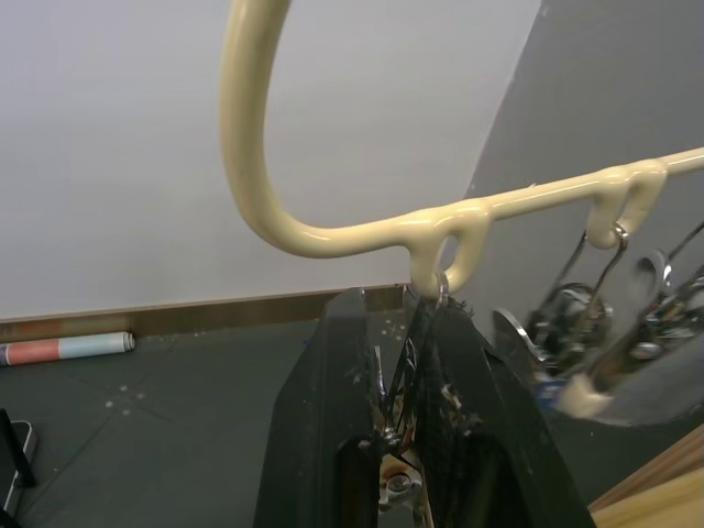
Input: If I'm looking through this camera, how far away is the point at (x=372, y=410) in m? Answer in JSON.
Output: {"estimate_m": 0.061}
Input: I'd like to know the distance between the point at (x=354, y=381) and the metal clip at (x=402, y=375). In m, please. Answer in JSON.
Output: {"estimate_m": 0.019}
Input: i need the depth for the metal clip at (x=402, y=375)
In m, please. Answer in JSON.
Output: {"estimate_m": 0.082}
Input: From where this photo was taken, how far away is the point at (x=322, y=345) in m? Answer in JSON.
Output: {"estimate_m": 0.073}
